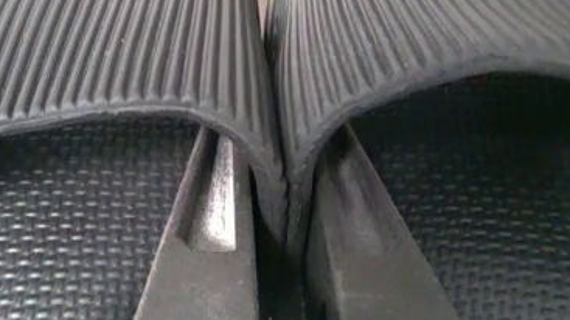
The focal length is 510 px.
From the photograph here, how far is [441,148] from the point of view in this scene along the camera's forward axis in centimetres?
11.5

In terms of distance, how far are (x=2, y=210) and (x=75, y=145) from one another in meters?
0.019

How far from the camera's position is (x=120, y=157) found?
0.101 metres

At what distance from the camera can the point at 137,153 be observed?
101 millimetres

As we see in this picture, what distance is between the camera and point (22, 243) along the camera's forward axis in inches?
3.83

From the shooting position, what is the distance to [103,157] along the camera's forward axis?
10.1 cm

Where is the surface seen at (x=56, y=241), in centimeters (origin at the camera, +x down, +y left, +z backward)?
(1.6, 4.5, -9.7)

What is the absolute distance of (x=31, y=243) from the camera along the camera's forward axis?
0.319 ft

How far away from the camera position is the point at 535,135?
0.387 ft

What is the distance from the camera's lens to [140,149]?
102 mm

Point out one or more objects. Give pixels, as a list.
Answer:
- black slippers (52, 47)

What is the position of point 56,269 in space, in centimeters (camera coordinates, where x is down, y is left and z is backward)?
(2.1, 4.4, -9.6)
